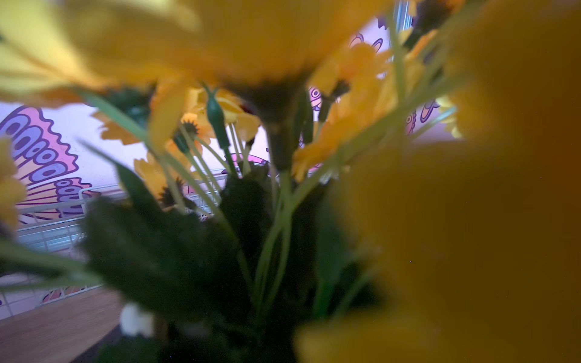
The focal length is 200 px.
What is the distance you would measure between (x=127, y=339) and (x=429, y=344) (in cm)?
8.6

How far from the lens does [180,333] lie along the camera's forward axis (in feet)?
0.227

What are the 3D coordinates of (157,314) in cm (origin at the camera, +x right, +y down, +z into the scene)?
(-4.0, 4.1, 6.6)

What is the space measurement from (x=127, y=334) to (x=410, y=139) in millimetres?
102

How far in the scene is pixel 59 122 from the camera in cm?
34.7

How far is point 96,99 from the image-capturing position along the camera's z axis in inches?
2.69

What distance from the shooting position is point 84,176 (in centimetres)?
37.3

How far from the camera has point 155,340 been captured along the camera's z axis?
2.66 inches

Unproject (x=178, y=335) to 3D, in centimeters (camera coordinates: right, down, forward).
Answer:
(-3.5, 5.0, 6.9)

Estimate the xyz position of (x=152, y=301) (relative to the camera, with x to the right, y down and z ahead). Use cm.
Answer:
(-4.1, 3.7, 6.6)

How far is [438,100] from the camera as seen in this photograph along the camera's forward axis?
52 mm

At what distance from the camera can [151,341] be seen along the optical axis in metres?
0.066

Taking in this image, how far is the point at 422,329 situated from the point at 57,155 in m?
0.526

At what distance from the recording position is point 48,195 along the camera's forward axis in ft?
1.194

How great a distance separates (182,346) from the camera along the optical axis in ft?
0.226
